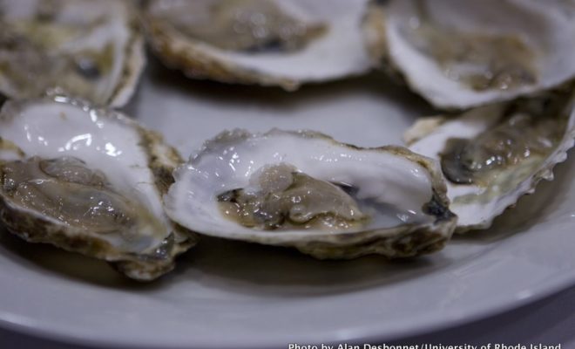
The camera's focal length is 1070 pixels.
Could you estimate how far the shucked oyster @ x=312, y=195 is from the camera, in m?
Roughly 0.333 m from the viewpoint.

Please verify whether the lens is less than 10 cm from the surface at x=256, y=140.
No

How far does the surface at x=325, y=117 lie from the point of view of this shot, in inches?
Close to 16.5 in.

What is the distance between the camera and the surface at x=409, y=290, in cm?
The surface at x=409, y=290 sits about 30.8 cm away.

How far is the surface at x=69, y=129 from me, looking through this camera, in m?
That's 0.369 m.

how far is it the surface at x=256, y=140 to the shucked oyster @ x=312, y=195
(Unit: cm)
Around 3.2 cm, point to point.

